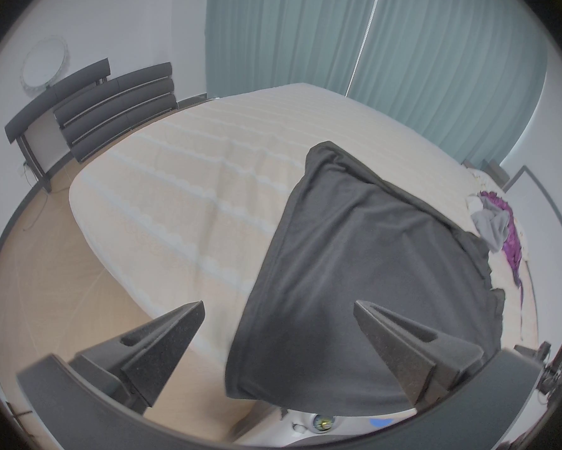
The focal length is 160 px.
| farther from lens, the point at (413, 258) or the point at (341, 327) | the point at (413, 258) |
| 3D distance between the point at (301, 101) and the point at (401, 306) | 30.3 inches |
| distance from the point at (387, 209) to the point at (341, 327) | 8.5 inches |
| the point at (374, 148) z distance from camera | 16.9 inches |
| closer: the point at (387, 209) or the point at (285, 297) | the point at (285, 297) |
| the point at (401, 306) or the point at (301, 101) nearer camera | the point at (401, 306) |
